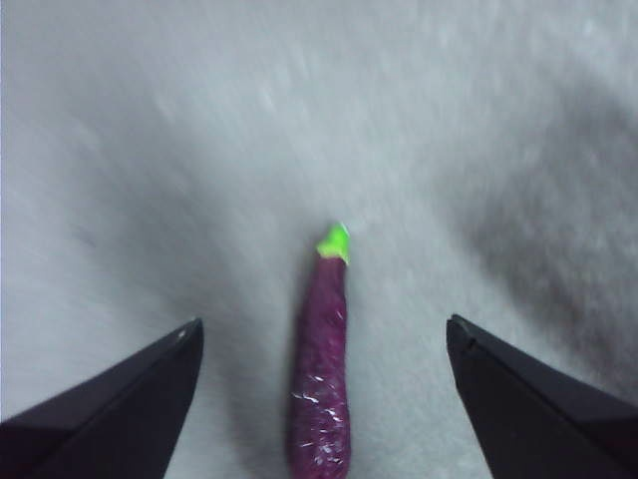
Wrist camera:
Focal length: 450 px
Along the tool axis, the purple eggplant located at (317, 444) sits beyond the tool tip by 0.089 m.
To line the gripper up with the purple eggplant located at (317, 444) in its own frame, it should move 0.005 m to the left and 0.130 m down.
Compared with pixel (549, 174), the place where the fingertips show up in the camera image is lower.
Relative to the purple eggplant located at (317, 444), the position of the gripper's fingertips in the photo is higher.
